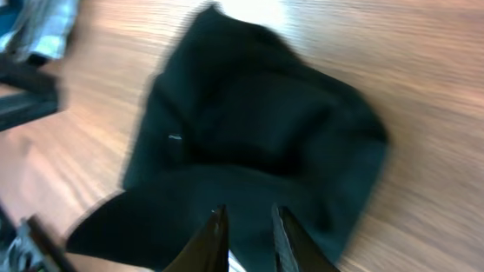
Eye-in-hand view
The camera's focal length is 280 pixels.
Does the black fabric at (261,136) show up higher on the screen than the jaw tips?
Yes.
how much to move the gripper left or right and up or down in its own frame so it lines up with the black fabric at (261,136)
Right 0.1 inches; down 0.9 inches.
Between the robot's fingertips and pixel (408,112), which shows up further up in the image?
Pixel (408,112).
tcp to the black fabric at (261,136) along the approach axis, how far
4.0 inches.
